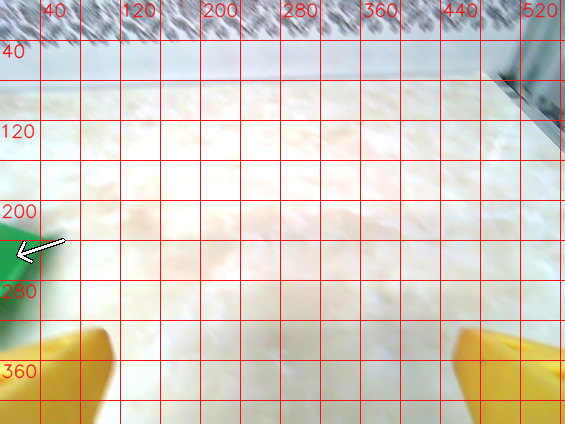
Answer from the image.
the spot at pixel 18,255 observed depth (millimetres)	220
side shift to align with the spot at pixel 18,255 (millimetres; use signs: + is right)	-170
